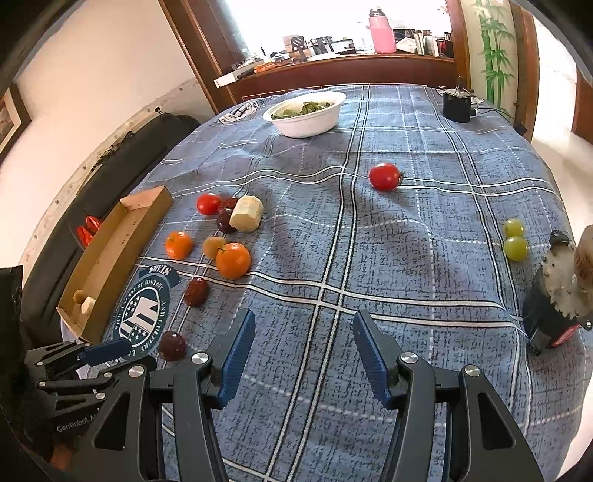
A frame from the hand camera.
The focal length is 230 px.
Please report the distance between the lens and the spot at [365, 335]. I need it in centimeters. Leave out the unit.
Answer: 9.5
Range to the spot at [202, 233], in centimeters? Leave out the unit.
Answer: 27.9
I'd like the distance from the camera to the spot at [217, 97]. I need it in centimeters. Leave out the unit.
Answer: 122.6
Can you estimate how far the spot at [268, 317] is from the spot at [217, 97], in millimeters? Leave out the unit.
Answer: 1651
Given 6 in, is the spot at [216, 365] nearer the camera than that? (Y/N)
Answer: Y
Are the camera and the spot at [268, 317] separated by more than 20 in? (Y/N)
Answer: N
